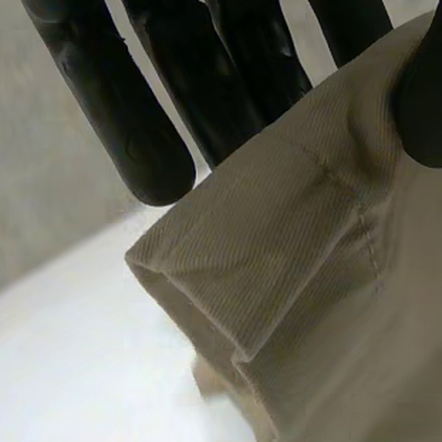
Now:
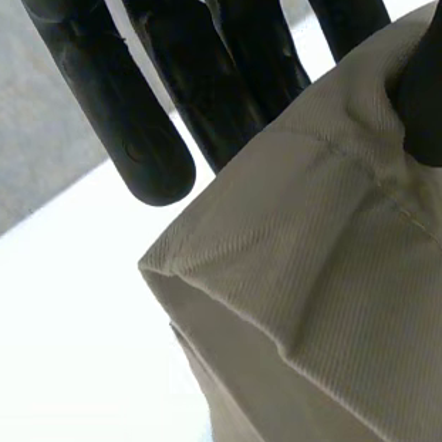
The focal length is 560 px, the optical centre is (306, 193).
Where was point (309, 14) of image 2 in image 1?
out of view
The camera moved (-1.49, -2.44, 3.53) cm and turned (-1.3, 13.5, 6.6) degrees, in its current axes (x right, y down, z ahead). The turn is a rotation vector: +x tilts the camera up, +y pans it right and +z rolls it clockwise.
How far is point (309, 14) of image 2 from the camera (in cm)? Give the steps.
Same point in image 1: out of view, so can't triangulate
Depth by eye ≈ 85.2 cm
